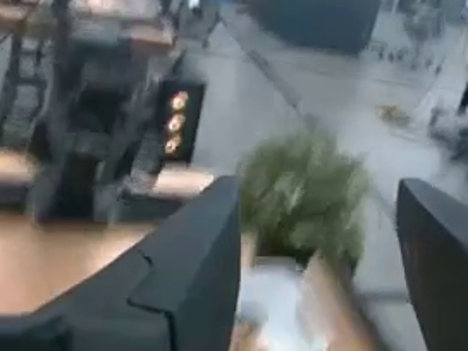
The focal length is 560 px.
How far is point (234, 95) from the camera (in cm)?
441.1
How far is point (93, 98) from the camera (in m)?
0.622
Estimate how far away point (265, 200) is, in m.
0.652
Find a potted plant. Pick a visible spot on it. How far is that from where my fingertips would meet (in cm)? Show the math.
Where the fingertips would meet: pixel (319, 217), depth ≈ 10.9 cm
Potted plant: pixel (305, 179), depth ≈ 65.1 cm
Ahead = object depth - fingertip depth = 65.1 - 10.9 = 54.2 cm
Right of the fingertips ≈ 3.6 cm
Down from the fingertips ≈ 4.8 cm
Straight-line distance = sqrt(ahead^2 + right^2 + down^2) = sqrt(54.2^2 + 3.6^2 + 4.8^2) = 54.5 cm
